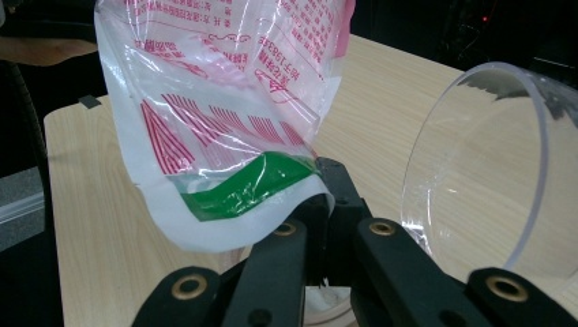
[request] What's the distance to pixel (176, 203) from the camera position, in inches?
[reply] Around 3.0 inches.
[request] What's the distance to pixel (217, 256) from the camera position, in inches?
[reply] Around 9.8 inches.
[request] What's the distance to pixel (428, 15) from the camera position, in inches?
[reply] Around 53.9 inches.
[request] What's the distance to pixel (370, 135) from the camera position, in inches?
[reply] Around 14.4 inches.
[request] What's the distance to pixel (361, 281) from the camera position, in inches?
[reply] Around 2.9 inches.
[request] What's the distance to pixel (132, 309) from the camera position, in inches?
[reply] Around 8.5 inches.
